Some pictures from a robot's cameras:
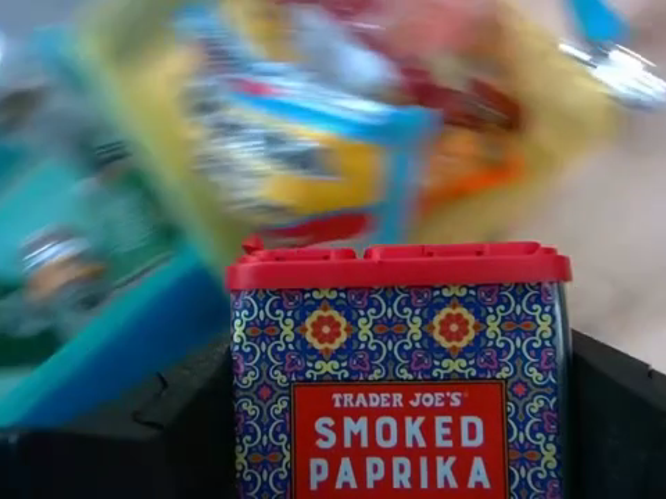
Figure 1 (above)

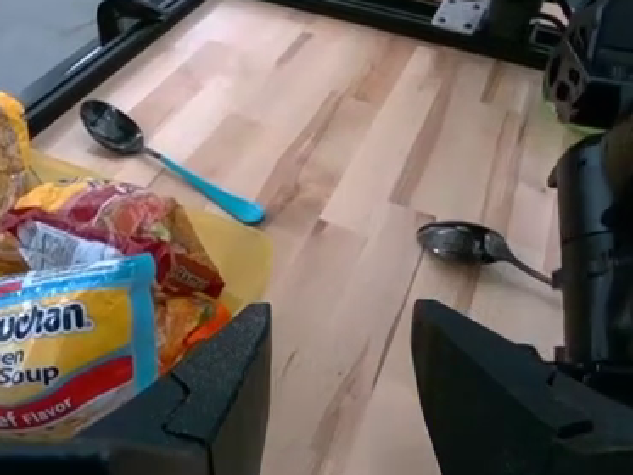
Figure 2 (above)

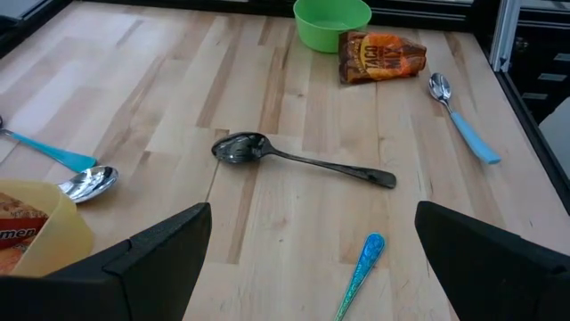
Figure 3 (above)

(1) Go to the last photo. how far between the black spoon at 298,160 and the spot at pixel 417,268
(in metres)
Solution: 0.153
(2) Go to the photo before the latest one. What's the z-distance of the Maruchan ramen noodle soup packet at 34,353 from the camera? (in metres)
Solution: 0.238
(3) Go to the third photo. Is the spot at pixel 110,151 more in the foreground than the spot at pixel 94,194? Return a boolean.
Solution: false
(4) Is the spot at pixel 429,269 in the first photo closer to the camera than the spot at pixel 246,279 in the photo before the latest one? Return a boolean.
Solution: true
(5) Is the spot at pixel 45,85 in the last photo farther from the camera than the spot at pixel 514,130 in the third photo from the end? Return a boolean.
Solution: true
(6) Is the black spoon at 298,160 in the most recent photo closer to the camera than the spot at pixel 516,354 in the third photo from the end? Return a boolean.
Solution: false
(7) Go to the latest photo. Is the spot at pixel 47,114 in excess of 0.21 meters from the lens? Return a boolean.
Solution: true
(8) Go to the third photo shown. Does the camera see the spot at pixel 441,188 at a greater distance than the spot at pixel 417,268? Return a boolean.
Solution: true
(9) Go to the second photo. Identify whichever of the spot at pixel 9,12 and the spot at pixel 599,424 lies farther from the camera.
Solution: spot at pixel 9,12
